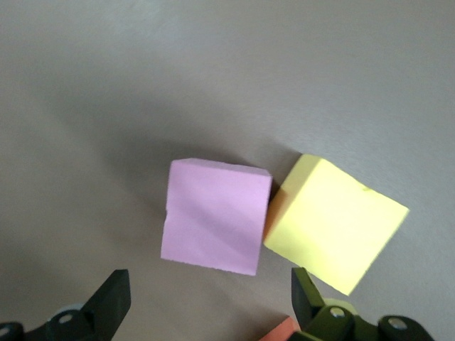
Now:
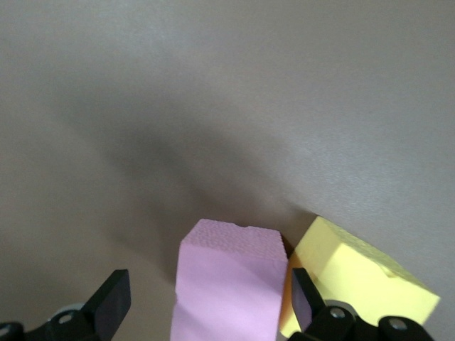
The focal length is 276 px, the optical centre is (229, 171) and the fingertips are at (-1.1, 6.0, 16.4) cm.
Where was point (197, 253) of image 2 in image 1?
[187, 170]
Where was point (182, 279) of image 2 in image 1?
[172, 192]
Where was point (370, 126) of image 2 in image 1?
[352, 69]
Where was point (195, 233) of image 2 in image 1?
[185, 160]
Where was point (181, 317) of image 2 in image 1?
[170, 227]
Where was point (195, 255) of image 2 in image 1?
[185, 171]
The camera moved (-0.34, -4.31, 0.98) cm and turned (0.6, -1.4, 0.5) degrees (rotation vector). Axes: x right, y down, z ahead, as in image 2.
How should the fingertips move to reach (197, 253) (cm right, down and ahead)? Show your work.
Match in image 1: (187, 170)
Lens distortion: small
Without the rotation = (187, 170) rotated by (-0.6, 1.4, -0.5) degrees = (194, 173)
Shift in y = 173 − 253 = -80 px
Pixels from centre = 173 − 171 = 2 px
Depth = (focal length × move down − pixels from centre × move ahead) ÷ shift = (276 × (-4.31) − 2 × 0.98) ÷ (-80) = (-1189.56 − 1.96) ÷ (-80) = -1191.52 ÷ (-80) = 14.9 cm
Right of the camera = (x − centre x) × depth ÷ focal length = (197 − 229) × 14.9 ÷ 276 = -1.7 cm
Down from the camera = (y − centre y) × depth ÷ focal length = (253 − 171) × 14.9 ÷ 276 = 4.4 cm
Offset = (right, down, depth) − fingertips = (-1.7, 4.4, 14.9) − (-1.1, 6.0, 16.4) = (-0.6, -1.6, -1.5) cm
Between the fingers? maybe
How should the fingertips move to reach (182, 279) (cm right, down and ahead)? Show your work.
Match in image 1: (172, 192)
Lens distortion: small
Without the rotation = (172, 192) rotated by (-0.6, 1.4, -0.5) degrees = (179, 195)
Shift in y = 195 − 279 = -84 px
Pixels from centre = 195 − 171 = 24 px
Depth = (focal length × move down − pixels from centre × move ahead) ÷ shift = (276 × (-4.31) − 24 × 0.98) ÷ (-84) = (-1189.56 − 23.52) ÷ (-84) = -1213.08 ÷ (-84) = 14.4 cm
Right of the camera = (x − centre x) × depth ÷ focal length = (182 − 229) × 14.4 ÷ 276 = -2.5 cm
Down from the camera = (y − centre y) × depth ÷ focal length = (279 − 171) × 14.4 ÷ 276 = 5.6 cm
Offset = (right, down, depth) − fingertips = (-2.5, 5.6, 14.4) − (-1.1, 6.0, 16.4) = (-1.4, -0.4, -2.0) cm
Between the fingers? yes
